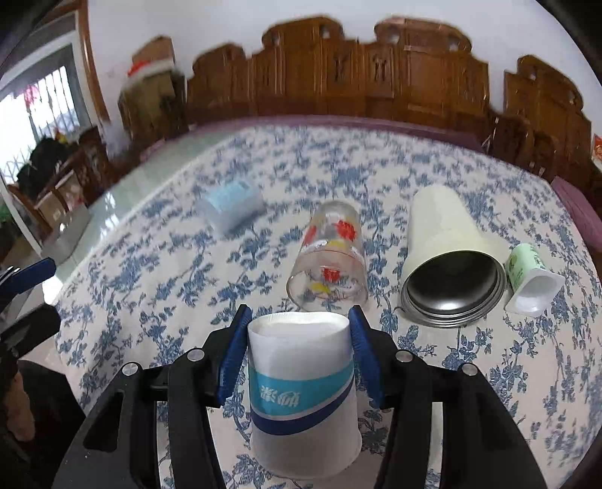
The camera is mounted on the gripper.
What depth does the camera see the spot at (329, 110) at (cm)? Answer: I'd estimate 110.7 centimeters.
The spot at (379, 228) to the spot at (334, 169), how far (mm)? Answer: Close to 178 millimeters.
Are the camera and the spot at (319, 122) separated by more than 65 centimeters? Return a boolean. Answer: True
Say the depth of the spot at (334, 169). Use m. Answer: Roughly 0.400 meters from the viewpoint.
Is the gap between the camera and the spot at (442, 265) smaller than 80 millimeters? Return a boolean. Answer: False
